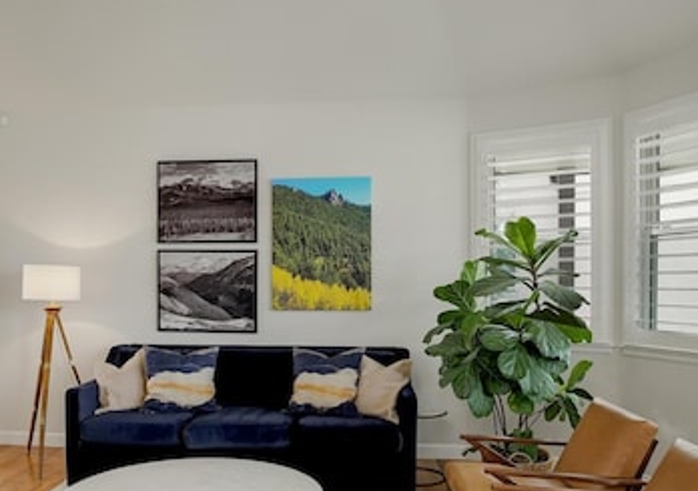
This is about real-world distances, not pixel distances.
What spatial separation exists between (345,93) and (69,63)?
2.10m

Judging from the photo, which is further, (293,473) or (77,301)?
(77,301)

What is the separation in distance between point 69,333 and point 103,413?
1.26m

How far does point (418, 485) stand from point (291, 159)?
2646 millimetres

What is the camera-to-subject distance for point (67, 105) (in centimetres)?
497

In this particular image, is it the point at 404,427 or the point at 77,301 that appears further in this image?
the point at 77,301

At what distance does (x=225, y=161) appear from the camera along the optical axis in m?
4.91

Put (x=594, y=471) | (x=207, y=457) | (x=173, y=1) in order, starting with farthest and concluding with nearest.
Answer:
(x=173, y=1) → (x=207, y=457) → (x=594, y=471)

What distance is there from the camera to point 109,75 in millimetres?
4697

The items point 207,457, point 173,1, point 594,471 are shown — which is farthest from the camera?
point 173,1

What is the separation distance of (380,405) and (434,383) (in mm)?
888

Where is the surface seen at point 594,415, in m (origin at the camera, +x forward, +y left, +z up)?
(2.89, -1.15, -0.82)

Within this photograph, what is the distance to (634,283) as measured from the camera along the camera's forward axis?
416 centimetres

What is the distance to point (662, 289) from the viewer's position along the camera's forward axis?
400 cm

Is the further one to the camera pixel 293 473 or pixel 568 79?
pixel 568 79

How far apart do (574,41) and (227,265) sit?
9.50 feet

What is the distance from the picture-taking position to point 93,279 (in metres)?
4.89

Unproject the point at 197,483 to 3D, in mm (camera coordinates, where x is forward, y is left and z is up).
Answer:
(2811, 745, -1171)

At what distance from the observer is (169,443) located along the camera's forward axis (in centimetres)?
375

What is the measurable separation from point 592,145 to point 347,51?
6.00 ft

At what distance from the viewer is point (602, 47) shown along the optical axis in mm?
4216

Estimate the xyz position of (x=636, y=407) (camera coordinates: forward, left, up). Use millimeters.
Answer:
(4090, -1903, -1096)

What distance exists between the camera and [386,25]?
14.0 feet
